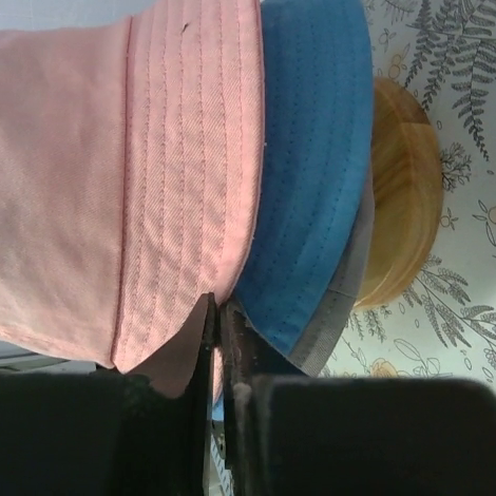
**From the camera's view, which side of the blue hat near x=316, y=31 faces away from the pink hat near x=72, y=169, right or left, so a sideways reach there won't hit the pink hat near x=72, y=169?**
right

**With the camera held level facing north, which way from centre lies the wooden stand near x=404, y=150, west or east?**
east

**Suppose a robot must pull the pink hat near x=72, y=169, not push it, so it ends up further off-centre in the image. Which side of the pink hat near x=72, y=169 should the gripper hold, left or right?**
left

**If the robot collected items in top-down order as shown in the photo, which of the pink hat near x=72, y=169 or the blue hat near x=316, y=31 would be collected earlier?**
the blue hat

